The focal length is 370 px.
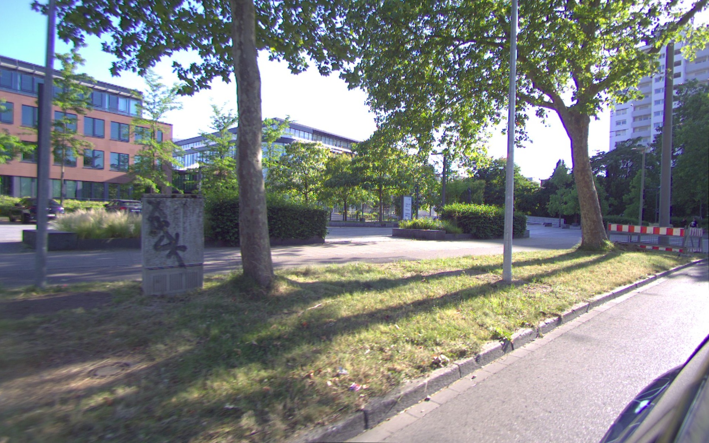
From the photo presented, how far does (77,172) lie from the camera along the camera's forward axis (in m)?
43.7

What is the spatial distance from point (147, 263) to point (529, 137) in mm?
10542

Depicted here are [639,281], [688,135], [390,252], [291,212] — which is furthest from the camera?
[688,135]

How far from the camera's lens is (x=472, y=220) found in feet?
62.1

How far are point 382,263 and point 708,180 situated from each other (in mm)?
42853

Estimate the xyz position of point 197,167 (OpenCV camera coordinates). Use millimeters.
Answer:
(-13527, -4290, 32450)

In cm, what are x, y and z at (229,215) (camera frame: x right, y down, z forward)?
(-379, -6, 1155)

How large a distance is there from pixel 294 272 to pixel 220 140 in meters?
29.3

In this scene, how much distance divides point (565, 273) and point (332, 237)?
9178mm

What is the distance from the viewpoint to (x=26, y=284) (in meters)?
5.28

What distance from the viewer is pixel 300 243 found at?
12677 mm

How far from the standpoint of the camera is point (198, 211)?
17.2 feet

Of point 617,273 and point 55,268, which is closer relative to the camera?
point 55,268

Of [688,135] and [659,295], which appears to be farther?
[688,135]

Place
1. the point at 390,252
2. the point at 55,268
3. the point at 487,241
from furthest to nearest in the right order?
the point at 487,241 → the point at 390,252 → the point at 55,268

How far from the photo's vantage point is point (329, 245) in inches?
486

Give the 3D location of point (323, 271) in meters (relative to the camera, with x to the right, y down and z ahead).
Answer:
(-0.49, 0.99, 6.93)

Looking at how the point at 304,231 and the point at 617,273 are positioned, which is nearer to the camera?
the point at 617,273

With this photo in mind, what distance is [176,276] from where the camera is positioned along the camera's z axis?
16.9 ft

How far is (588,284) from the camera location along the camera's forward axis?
23.6 ft

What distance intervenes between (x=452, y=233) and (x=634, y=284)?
32.8ft

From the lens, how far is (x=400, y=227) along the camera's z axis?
60.3 feet

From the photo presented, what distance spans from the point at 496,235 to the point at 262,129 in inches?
673
